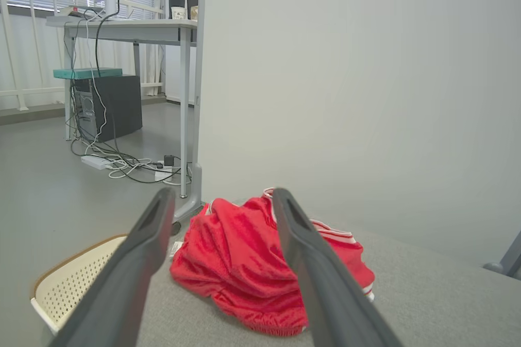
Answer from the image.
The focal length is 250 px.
How much is the width of the black computer tower at x=118, y=88 (metres)?
Answer: 0.47
Ranking the black computer tower at x=118, y=88 and the garment by distance from the camera, which comes out farther?
Answer: black computer tower
